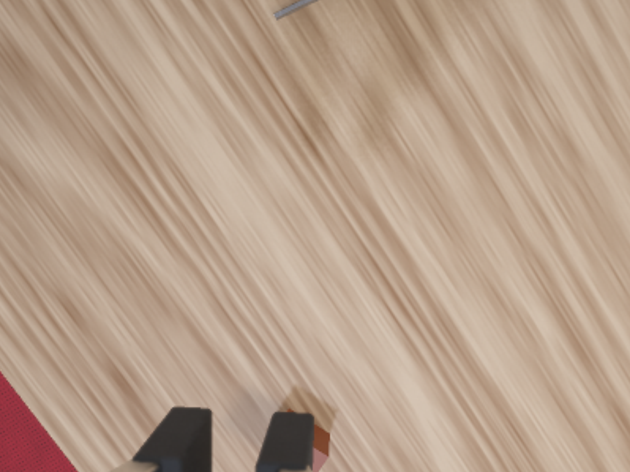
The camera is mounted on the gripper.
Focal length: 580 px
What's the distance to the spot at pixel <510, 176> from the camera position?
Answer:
10.6 in
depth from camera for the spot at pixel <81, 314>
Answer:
11.2 in
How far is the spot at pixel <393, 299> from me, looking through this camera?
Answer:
10.9 in
